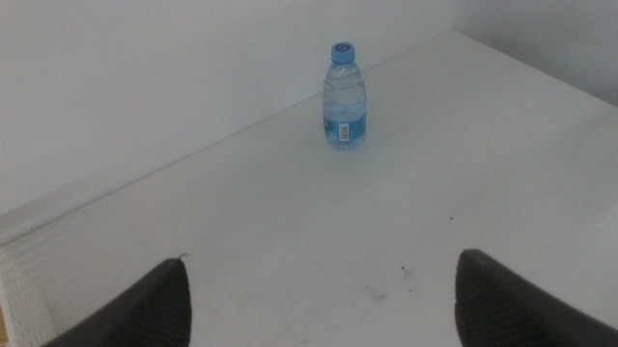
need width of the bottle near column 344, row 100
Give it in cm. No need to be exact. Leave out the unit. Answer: 6
